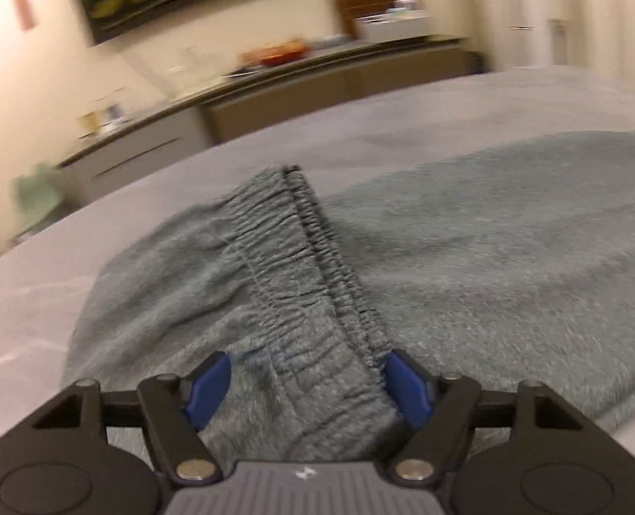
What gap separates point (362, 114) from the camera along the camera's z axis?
1.697 ft

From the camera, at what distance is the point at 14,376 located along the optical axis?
0.796 feet

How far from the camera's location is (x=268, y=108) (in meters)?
1.28

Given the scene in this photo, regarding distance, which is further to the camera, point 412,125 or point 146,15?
point 146,15

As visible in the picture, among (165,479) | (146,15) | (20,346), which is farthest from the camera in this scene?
(146,15)

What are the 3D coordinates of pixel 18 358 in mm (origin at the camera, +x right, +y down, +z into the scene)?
(-309, 103, 262)

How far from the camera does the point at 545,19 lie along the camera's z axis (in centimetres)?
111.1

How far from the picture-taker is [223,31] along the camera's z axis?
133.7cm

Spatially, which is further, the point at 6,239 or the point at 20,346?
the point at 6,239

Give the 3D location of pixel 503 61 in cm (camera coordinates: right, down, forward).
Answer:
(90.5, -95.6, 138.0)

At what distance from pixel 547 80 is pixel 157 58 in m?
1.52

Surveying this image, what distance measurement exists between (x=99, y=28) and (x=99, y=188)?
731 millimetres

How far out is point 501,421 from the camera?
8.1 cm

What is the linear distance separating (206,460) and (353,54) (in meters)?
1.47

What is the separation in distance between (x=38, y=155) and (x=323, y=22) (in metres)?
1.56

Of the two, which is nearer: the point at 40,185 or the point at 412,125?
the point at 412,125

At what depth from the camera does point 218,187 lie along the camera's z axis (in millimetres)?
428

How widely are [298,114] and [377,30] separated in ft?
1.56

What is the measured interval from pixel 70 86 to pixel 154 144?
2.048 feet

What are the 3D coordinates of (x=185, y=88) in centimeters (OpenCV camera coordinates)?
(-55.0, -71.4, 130.7)

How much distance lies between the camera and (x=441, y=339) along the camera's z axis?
160 millimetres

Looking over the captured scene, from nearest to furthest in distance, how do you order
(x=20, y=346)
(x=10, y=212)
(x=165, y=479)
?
(x=165, y=479), (x=20, y=346), (x=10, y=212)

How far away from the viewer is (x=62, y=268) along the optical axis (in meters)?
0.38
